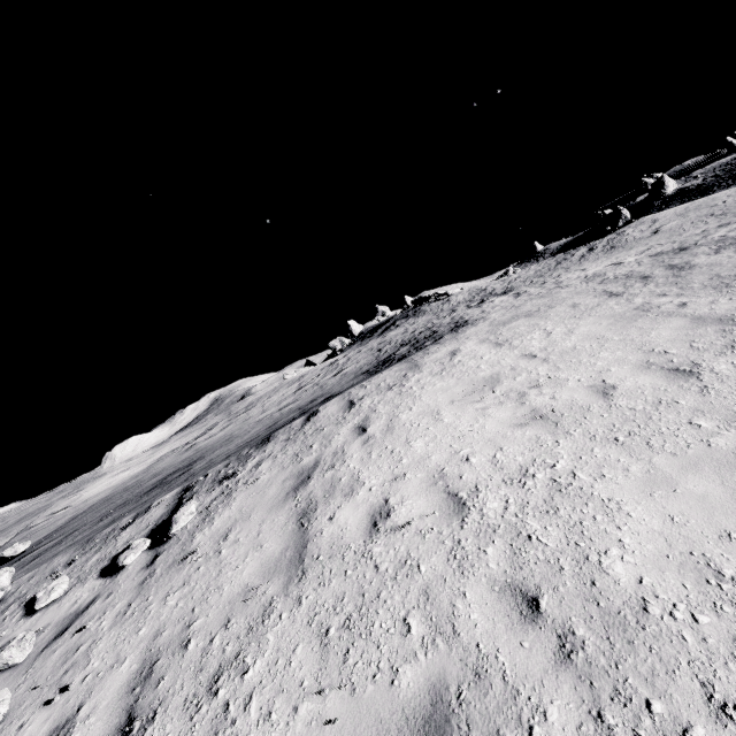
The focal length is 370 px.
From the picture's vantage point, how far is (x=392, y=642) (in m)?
3.38

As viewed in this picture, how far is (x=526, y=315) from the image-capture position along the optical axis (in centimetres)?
1170

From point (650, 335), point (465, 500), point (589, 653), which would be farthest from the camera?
point (650, 335)

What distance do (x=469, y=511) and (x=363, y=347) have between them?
2439cm

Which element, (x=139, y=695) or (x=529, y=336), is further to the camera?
(x=529, y=336)

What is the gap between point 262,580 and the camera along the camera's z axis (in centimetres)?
469

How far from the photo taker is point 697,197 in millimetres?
40906

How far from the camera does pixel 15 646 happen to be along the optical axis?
5.14m

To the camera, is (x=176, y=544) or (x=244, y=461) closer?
(x=176, y=544)

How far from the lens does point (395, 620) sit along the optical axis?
3551 mm

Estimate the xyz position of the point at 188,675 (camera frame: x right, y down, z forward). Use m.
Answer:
(-1.91, 3.27, 3.91)

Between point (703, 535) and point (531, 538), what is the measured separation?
1398 mm

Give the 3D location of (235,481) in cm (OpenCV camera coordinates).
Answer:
(-267, 228, 740)

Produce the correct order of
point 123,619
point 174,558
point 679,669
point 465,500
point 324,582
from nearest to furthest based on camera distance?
point 679,669, point 324,582, point 465,500, point 123,619, point 174,558

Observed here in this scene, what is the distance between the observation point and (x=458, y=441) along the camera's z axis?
5.79 metres

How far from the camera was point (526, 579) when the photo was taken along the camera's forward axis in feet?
11.2

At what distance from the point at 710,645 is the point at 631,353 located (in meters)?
5.29

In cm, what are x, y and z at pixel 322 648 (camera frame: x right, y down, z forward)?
(-44, 273, 359)

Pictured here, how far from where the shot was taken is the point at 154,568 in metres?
5.89

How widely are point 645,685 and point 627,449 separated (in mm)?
2660

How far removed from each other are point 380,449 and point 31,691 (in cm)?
549

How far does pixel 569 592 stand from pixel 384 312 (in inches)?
2538

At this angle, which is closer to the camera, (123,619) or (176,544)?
(123,619)
